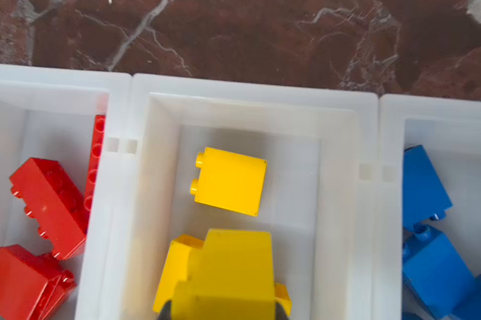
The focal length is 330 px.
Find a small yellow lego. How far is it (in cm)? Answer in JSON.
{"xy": [228, 186], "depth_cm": 20.1}
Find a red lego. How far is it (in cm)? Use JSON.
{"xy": [28, 284], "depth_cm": 20.5}
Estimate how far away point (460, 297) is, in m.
0.19
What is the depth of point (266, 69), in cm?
24.5
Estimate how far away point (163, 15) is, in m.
0.26
